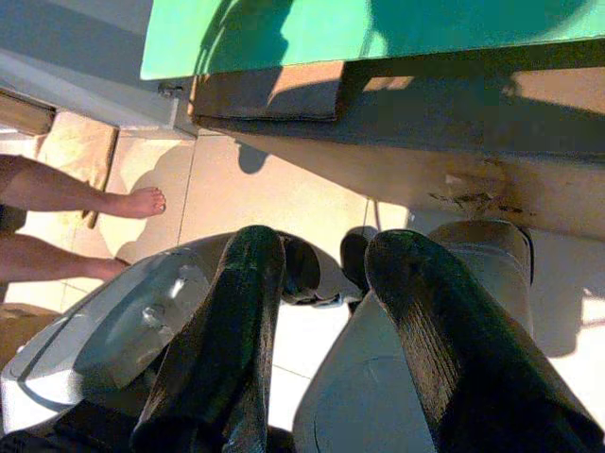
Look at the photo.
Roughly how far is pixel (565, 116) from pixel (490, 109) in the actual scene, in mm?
41 mm.

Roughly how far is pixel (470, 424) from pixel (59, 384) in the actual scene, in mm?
249 mm.

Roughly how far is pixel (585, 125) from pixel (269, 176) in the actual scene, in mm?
684 mm.

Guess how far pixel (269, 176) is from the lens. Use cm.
85.4 cm.

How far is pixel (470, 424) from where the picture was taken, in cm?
5.9 cm.

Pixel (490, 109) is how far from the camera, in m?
0.240 m.

